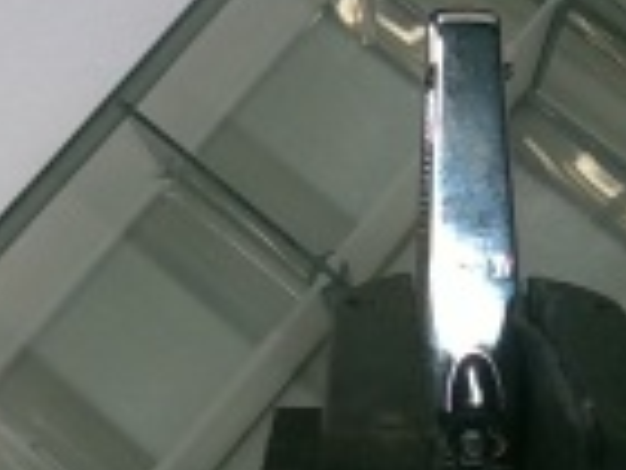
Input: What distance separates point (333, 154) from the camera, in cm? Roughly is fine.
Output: Approximately 21 centimetres.
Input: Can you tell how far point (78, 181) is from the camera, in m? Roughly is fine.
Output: 0.18 metres, roughly.
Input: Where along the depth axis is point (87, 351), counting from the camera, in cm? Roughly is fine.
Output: About 20 centimetres.
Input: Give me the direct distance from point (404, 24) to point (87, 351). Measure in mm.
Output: About 97 millimetres.
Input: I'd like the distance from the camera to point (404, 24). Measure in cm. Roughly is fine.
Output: Somewhere near 21 centimetres.
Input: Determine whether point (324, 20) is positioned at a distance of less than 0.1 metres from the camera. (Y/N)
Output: N
